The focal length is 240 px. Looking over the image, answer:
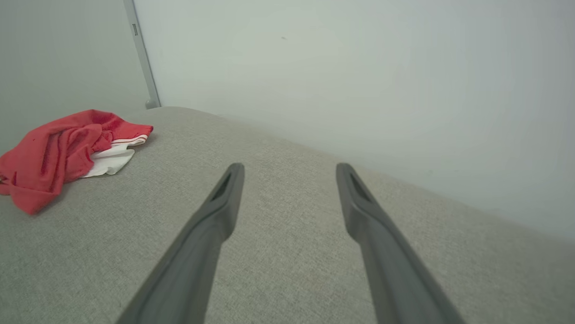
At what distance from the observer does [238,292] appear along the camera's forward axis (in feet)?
0.650

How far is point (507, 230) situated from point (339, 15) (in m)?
0.433

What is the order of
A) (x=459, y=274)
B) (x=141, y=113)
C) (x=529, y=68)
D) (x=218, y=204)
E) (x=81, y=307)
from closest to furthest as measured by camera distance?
(x=218, y=204)
(x=81, y=307)
(x=459, y=274)
(x=529, y=68)
(x=141, y=113)

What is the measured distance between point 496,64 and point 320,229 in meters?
0.371

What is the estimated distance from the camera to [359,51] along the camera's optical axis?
0.440 metres

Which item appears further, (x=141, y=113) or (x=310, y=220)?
(x=141, y=113)

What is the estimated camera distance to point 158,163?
1.145ft

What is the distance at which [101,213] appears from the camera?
265 mm

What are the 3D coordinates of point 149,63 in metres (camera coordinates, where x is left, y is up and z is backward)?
(0.520, 0.372, -0.850)

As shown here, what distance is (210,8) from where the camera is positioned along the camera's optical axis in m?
0.588

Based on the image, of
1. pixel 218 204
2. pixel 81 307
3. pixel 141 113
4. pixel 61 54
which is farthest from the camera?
pixel 61 54

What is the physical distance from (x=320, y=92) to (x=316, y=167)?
0.230 metres

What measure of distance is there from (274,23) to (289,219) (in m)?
0.450

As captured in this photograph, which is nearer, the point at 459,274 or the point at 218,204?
the point at 218,204

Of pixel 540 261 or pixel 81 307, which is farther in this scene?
pixel 540 261

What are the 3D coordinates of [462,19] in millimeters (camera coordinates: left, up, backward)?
(-269, 218, -338)

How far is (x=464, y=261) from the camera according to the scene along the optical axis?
230mm

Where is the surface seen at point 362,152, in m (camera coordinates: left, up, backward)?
(-0.172, 0.023, -0.531)

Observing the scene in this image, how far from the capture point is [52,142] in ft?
0.985

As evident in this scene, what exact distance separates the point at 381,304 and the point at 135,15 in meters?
1.041

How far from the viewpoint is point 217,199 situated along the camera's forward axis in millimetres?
86

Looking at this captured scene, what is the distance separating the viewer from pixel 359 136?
0.519m

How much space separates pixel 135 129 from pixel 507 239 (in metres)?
0.567
